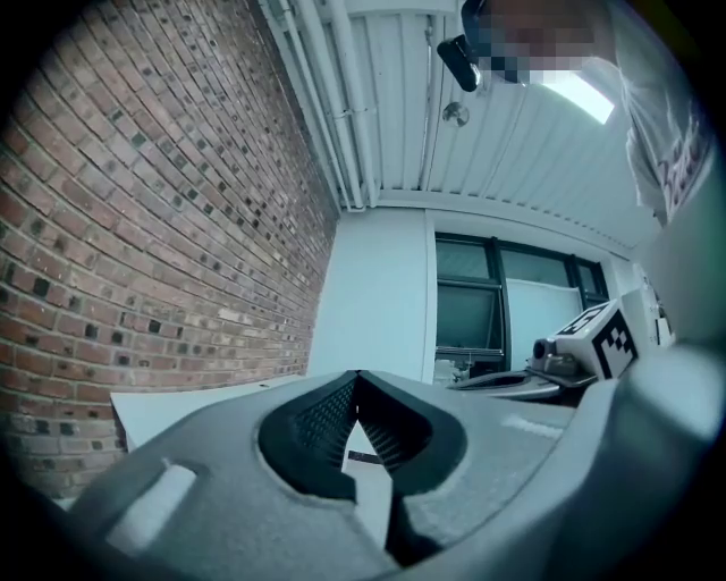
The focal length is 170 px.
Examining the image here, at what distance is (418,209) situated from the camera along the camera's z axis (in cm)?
195.7

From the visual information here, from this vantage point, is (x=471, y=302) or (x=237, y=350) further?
(x=471, y=302)

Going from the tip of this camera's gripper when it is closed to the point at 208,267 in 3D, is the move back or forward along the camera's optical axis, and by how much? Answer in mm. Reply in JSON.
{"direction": "forward", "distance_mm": 444}

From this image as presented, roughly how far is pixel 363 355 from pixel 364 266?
888 mm

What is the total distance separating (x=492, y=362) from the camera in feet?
5.118

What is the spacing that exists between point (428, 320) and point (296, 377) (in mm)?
1235

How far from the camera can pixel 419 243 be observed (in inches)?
70.11

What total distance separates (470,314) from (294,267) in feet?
6.372

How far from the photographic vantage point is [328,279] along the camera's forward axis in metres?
1.772

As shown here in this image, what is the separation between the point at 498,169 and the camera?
1329 mm

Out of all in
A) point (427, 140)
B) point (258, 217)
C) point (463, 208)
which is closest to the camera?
point (258, 217)

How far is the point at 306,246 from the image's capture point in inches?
53.30

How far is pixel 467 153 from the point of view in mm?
1299

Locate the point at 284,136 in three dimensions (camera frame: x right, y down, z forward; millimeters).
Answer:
(-464, -963, 827)

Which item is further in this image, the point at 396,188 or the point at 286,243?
the point at 396,188

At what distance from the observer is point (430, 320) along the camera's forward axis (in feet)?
4.867

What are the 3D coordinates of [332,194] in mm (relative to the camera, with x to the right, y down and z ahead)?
(-271, -1047, 1772)

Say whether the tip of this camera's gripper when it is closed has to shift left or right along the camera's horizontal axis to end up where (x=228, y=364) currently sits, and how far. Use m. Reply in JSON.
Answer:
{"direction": "left", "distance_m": 0.621}

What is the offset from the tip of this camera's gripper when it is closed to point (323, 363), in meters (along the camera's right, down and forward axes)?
(-0.314, 0.651, 1.375)

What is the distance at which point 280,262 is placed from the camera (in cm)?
104.3

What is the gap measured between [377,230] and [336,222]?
1.645ft

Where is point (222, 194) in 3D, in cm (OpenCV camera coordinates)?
(-56.6, -39.3, 55.8)

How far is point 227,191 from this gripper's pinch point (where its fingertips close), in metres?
0.874

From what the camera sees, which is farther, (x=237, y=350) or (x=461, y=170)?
(x=461, y=170)

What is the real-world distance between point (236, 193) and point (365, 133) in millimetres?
1063

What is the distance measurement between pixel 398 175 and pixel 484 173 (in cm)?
100.1

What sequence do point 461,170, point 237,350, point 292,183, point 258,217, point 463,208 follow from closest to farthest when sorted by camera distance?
1. point 237,350
2. point 258,217
3. point 292,183
4. point 461,170
5. point 463,208
